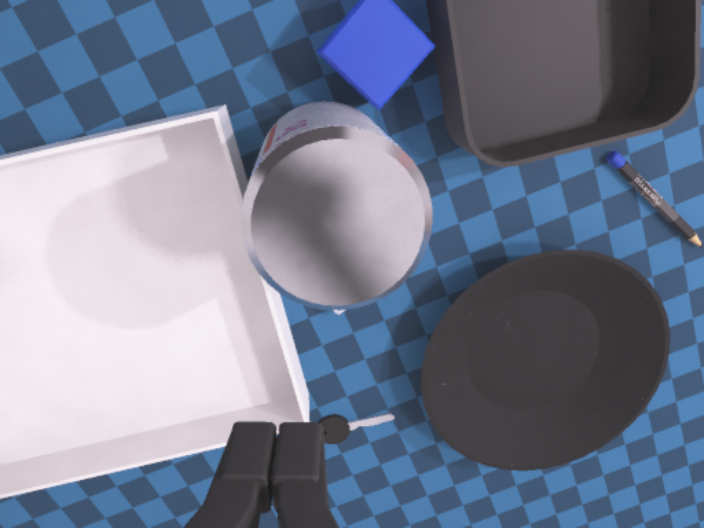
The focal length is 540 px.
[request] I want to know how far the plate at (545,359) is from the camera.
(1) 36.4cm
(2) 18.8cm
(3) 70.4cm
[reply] (1)
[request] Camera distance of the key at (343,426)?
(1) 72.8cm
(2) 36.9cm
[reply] (2)
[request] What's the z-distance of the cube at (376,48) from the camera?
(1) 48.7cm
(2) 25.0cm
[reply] (2)
